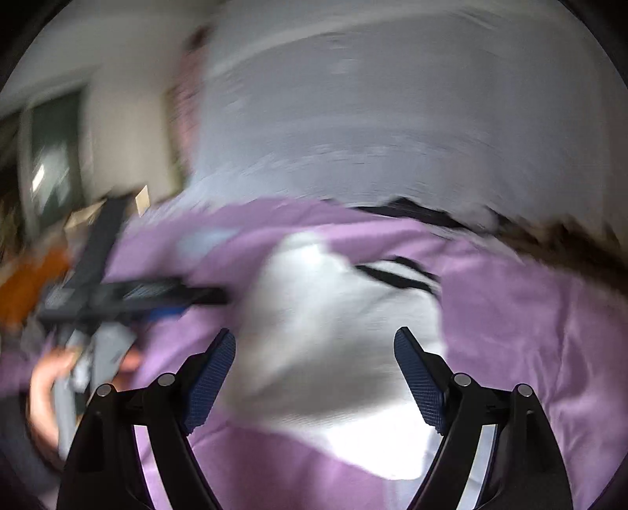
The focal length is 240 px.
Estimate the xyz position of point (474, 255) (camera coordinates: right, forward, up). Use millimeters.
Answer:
(264, 341, 18)

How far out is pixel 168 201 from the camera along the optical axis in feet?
2.971

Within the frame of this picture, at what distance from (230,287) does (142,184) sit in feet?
5.122

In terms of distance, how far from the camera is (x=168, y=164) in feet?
4.513

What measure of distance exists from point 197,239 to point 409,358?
1.683 feet

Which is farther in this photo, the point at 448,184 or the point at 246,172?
the point at 246,172

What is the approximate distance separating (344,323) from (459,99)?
1.836 ft

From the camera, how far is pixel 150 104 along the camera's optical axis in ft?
3.538

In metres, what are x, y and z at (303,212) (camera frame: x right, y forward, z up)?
(-0.031, 0.584, 0.134)

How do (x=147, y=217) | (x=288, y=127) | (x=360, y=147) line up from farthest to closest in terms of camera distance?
1. (x=147, y=217)
2. (x=288, y=127)
3. (x=360, y=147)

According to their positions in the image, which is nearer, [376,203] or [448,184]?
[448,184]

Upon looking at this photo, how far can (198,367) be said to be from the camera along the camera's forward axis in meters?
0.080

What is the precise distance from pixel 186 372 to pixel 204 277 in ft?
0.998

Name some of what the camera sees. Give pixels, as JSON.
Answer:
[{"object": "white socks", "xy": [334, 334]}]

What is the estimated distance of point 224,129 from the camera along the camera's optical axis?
80.6 centimetres

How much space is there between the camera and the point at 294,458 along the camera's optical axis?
128 millimetres

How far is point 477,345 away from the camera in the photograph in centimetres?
21.0

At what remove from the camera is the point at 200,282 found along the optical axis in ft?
1.109
